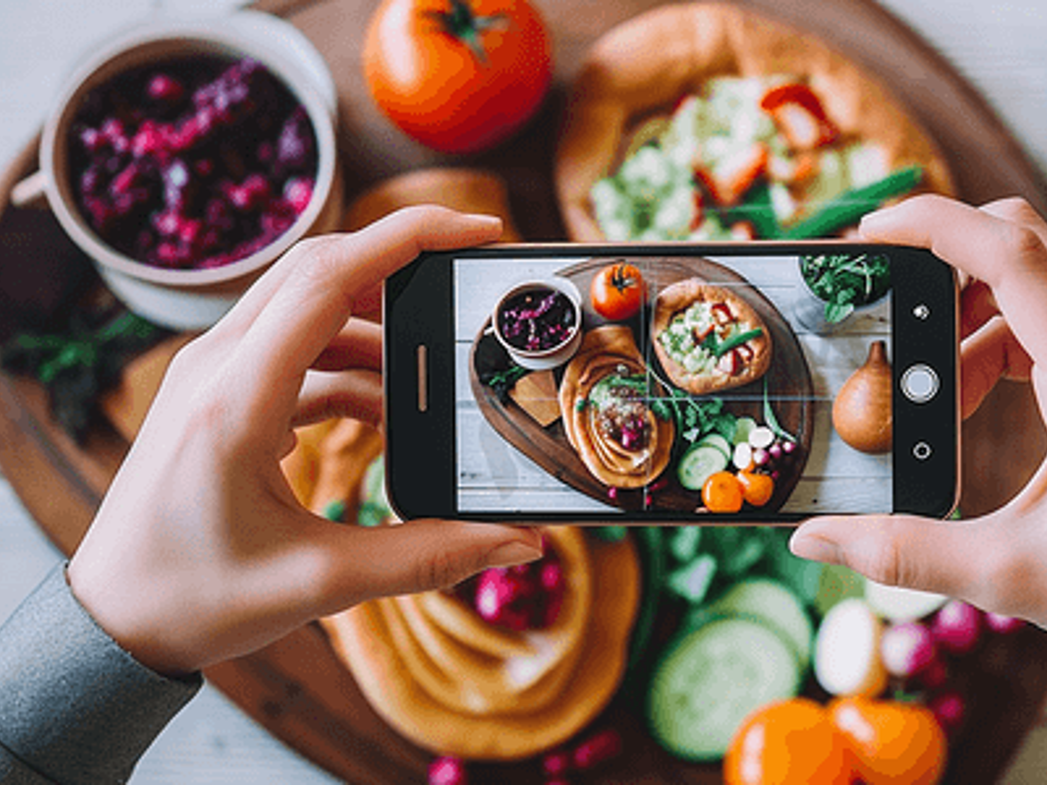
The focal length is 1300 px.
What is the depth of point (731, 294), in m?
0.365
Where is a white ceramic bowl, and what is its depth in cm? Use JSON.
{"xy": [181, 43], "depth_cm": 43.4}
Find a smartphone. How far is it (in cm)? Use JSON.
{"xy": [674, 383], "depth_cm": 36.3}
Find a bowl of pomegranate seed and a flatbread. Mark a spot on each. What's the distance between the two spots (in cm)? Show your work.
Bowl of pomegranate seed: pixel (192, 160), depth ≈ 43.5 cm
Flatbread: pixel (498, 731), depth ≈ 45.3 cm
Gap across the image ≈ 22.0 cm
Depth gap = 45.3 - 43.5 = 1.8 cm
Total distance = sqrt(gap across the image^2 + depth gap^2) = sqrt(22.0^2 + 1.8^2) = 22.1 cm
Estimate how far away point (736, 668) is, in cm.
46.2
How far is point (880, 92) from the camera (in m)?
0.466
